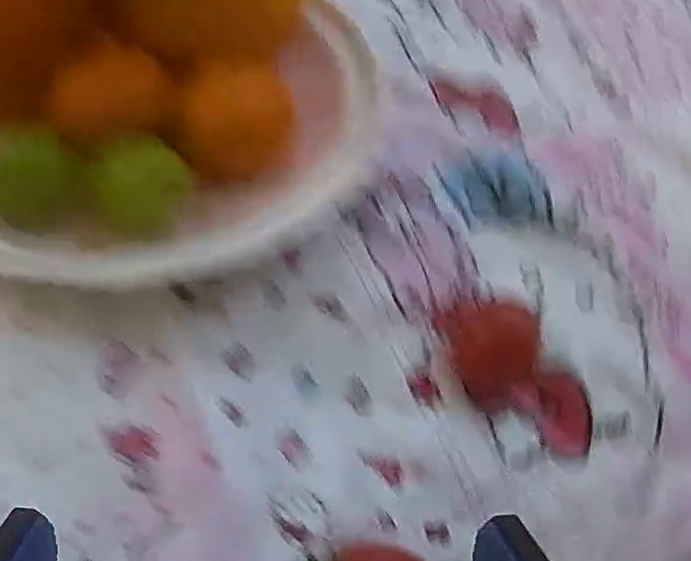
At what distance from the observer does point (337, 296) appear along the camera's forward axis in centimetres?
20.8

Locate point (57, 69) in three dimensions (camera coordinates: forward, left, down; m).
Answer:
(0.183, 0.097, -0.076)

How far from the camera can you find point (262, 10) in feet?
0.68

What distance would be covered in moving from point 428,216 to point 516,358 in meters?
0.07

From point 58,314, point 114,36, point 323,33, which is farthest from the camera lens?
point 323,33

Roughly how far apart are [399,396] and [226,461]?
0.06 m

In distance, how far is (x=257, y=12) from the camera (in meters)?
0.20

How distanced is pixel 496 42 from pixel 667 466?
0.22 m

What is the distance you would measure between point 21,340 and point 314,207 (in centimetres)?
10.2

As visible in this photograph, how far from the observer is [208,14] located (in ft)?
0.65

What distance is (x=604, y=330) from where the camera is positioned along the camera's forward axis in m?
0.23

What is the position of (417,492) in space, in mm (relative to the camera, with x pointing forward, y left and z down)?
(184, -24, 67)

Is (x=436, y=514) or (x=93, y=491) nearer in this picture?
(x=93, y=491)

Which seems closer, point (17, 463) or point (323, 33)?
point (17, 463)

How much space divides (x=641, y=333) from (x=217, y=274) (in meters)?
0.17

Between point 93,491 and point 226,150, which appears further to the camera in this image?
point 226,150

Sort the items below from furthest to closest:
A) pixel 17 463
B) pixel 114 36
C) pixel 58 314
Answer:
pixel 114 36 > pixel 58 314 > pixel 17 463

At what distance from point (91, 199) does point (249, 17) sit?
0.289 feet

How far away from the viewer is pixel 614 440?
20.7cm

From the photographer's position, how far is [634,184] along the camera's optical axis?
0.889 feet

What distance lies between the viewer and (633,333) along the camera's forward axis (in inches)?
9.08

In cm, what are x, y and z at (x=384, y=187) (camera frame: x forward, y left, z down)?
(23.5, -1.6, -3.7)

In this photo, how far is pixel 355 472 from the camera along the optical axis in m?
0.18
